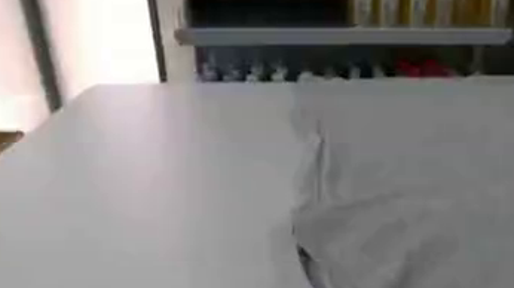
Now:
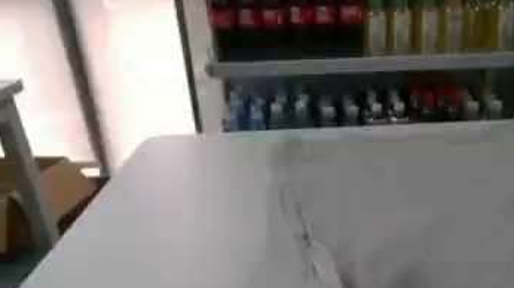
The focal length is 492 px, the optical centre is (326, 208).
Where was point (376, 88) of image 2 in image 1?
[359, 64]
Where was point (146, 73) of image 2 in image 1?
[113, 44]
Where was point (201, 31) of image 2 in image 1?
out of view
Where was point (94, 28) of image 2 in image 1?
out of view
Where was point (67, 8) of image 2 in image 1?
out of view
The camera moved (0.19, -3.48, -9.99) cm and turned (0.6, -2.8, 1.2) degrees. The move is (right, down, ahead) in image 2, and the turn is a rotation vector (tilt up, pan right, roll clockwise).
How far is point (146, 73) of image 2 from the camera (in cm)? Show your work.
In image 1: (113, 44)
Lens distortion: small
Without the rotation = (113, 44) rotated by (-0.6, 2.8, -1.2) degrees = (138, 57)
Shift in y = 57 - 73 = -16 px
Pixels from centre = 57 - 208 = -151 px
Depth = (focal length · move down - pixels from centre · move ahead) / shift = (492 · (-3.48) - (-151) · (-9.99)) / (-16) = (-1712.16 - 1508.49) / (-16) = -3220.65 / (-16) = 201.3 cm
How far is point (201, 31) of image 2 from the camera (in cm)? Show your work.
In image 1: out of view, so can't triangulate
Depth ≈ 137.3 cm
